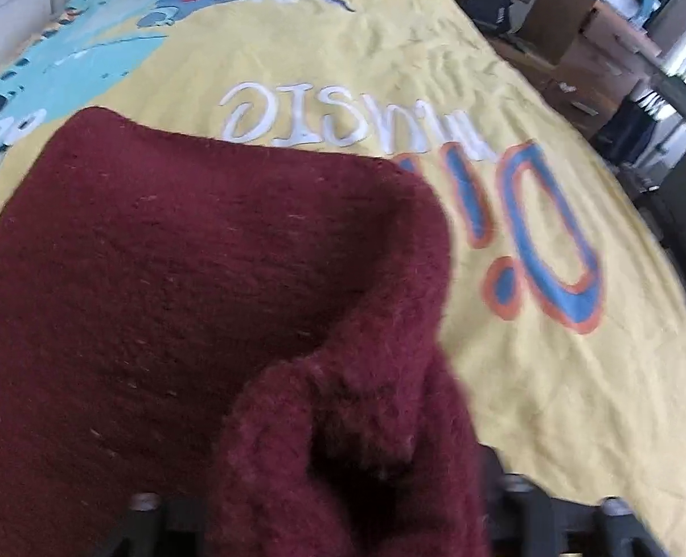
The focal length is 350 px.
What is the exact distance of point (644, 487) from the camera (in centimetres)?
16.7

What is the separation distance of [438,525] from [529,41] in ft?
6.332

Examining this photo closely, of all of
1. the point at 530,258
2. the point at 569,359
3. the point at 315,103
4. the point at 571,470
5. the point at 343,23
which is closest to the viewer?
the point at 571,470

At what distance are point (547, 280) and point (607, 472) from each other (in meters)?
0.168

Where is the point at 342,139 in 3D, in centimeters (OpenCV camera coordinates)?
(-0.3, -13.1, 31.0)

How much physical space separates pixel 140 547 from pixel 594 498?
0.267 m

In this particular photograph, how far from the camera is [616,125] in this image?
1.071 meters

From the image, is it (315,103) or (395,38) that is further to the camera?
(395,38)

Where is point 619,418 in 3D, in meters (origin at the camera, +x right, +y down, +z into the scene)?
(0.219, 0.105, 0.197)

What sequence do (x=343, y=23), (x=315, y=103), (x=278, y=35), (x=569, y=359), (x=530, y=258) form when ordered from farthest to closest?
(x=343, y=23)
(x=278, y=35)
(x=315, y=103)
(x=530, y=258)
(x=569, y=359)

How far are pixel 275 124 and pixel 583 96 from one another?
1616 millimetres

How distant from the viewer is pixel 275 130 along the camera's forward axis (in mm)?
305

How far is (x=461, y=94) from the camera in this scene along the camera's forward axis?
448 mm

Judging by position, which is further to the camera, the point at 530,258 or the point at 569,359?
the point at 530,258

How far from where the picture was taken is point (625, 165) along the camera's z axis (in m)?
1.141

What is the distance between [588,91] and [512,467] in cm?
173.0

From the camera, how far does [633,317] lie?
26.7cm

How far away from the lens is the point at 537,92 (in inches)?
48.29

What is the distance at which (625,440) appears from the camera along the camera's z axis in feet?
0.616

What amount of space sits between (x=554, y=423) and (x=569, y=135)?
0.513 meters

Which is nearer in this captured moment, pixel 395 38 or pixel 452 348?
pixel 452 348

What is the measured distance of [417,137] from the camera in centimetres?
33.8

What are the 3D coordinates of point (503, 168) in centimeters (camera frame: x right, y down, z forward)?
(17.1, -12.5, 34.3)
